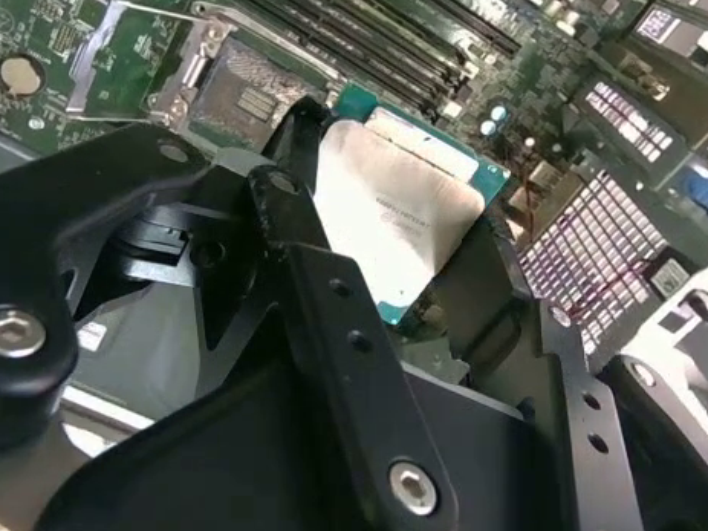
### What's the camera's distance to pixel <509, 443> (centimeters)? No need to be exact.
9 cm

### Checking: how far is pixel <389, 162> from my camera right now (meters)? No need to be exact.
0.14 m

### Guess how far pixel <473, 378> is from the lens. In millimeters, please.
129 mm

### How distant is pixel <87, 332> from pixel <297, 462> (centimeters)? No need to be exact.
23 cm

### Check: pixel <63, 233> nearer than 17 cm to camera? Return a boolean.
true

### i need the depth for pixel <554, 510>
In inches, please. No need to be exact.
3 in

